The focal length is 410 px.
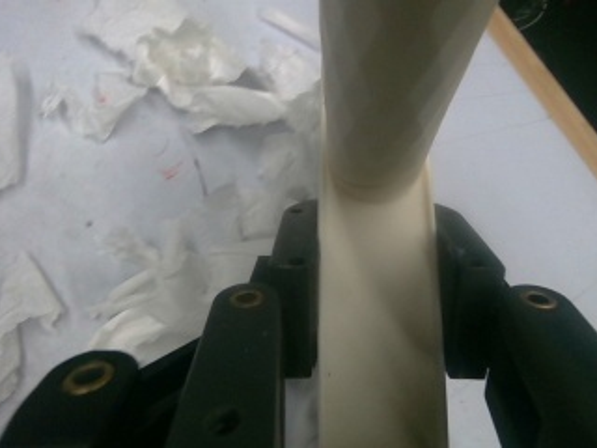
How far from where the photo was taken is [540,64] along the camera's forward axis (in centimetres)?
38.8

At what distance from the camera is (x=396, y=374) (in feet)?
0.26

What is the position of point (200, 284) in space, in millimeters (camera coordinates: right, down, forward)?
(-37, 23, 159)

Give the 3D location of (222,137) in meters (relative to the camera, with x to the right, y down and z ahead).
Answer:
(-0.035, -0.041, 0.194)

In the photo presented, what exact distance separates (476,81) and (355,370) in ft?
0.94

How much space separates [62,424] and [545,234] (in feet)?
0.88

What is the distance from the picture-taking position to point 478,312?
7.5cm

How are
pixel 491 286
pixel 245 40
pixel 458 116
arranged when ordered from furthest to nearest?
pixel 458 116, pixel 245 40, pixel 491 286

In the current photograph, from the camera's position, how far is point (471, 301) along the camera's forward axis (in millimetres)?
75

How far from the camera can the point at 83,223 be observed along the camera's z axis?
0.509ft

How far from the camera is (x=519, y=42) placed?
1.282ft

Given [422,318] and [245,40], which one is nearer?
[422,318]

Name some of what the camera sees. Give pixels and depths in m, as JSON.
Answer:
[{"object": "scraps", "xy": [172, 64], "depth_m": 0.203}]

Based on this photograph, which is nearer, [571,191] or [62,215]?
[62,215]

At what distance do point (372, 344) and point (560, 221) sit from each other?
23.7 cm

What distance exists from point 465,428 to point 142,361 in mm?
133

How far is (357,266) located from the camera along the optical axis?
0.09 metres

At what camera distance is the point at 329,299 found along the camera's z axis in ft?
0.28
